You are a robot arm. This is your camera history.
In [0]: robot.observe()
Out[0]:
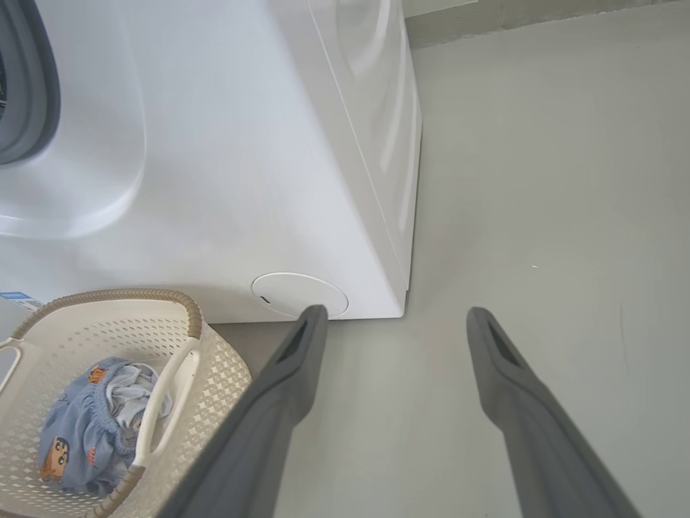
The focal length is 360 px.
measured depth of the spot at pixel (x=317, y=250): 32.8 centimeters
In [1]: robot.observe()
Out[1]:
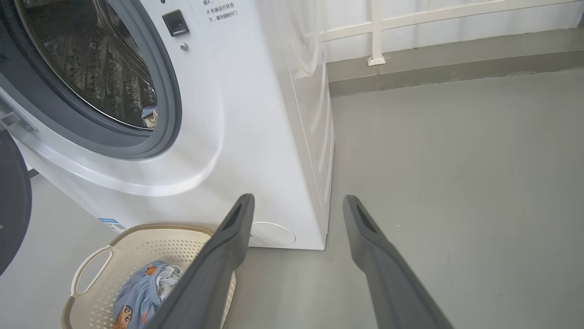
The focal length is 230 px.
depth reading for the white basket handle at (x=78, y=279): 40.2 centimeters
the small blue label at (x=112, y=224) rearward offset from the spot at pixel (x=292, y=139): 27.7 centimeters
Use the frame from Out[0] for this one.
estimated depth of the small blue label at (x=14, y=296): 52.2 centimeters
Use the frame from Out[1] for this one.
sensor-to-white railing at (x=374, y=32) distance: 85.9 centimeters
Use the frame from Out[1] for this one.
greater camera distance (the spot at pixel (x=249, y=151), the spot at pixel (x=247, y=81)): the spot at pixel (x=249, y=151)
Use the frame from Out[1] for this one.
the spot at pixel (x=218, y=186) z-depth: 37.8 centimeters
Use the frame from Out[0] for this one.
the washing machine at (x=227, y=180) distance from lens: 26.9 centimeters
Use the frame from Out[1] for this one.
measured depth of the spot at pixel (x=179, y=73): 26.6 centimeters
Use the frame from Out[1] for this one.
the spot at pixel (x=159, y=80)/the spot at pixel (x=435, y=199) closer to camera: the spot at pixel (x=159, y=80)
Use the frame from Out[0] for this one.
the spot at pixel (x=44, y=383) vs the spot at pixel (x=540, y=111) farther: the spot at pixel (x=540, y=111)
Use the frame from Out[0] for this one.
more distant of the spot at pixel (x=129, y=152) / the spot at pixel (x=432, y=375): the spot at pixel (x=432, y=375)
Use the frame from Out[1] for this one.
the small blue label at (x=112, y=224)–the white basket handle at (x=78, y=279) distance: 17.9 centimeters
